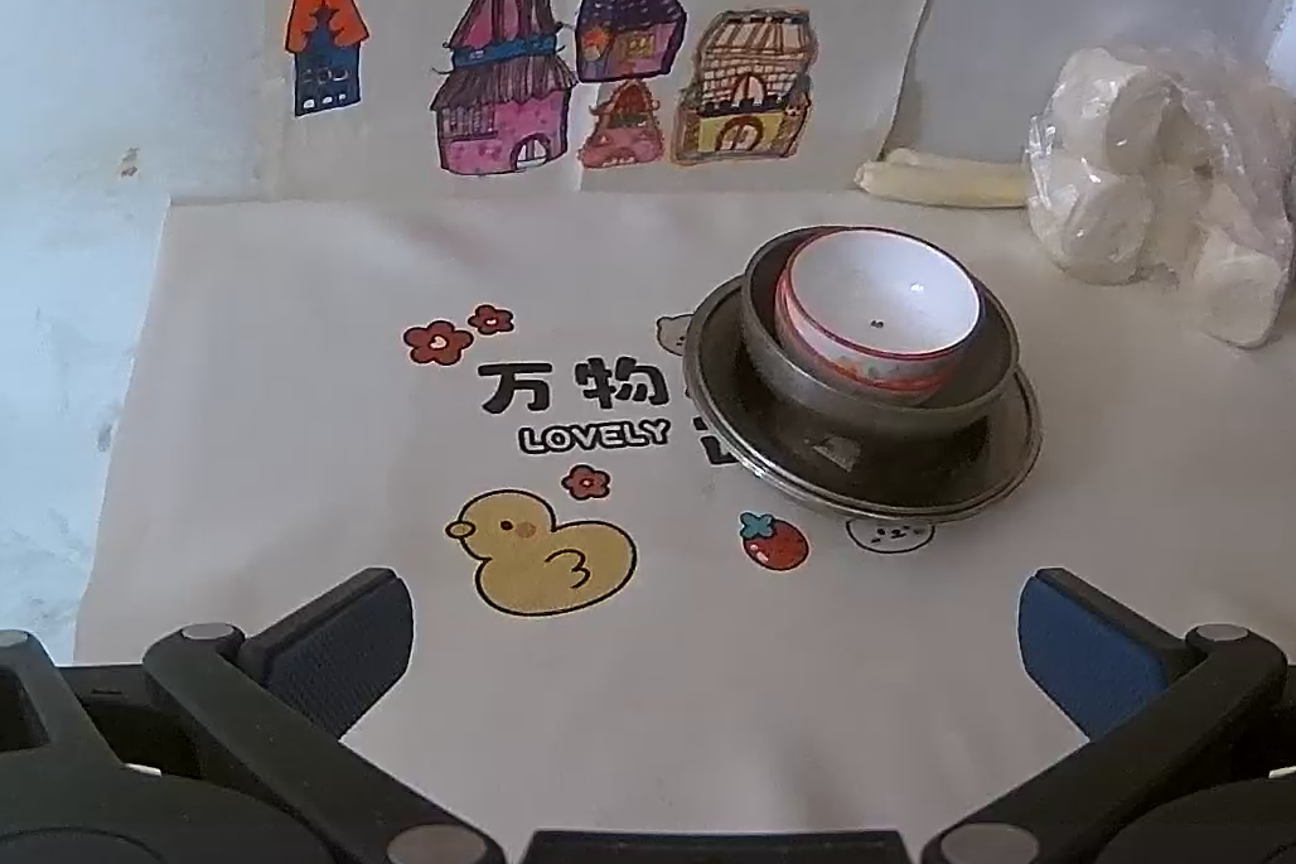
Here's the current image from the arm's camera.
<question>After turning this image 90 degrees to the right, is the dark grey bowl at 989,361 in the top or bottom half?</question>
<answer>bottom</answer>
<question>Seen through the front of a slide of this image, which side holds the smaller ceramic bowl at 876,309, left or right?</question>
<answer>right</answer>
